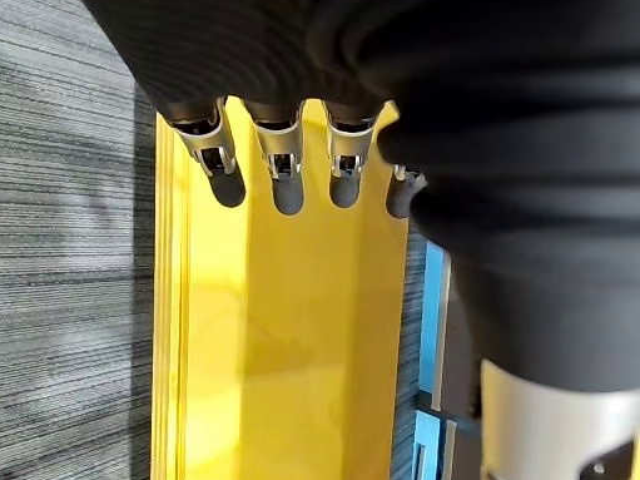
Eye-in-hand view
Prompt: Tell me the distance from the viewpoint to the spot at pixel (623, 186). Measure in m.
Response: ~0.049 m

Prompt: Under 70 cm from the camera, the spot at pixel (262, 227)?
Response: yes

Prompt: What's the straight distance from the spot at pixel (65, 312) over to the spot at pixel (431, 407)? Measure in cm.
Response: ~84.3 cm

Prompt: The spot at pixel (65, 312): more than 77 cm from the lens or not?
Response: no

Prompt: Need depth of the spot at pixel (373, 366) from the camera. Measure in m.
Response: ~0.625 m

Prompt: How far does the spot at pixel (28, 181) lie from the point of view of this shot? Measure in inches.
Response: ~17.1 in

